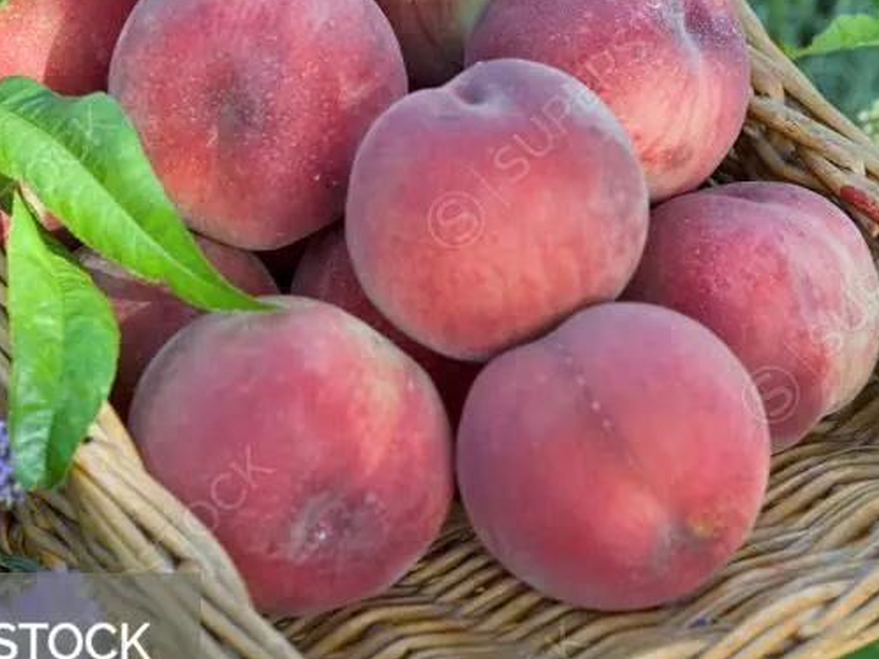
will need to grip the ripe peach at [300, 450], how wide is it 77 mm.
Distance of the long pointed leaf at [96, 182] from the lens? 631 mm.
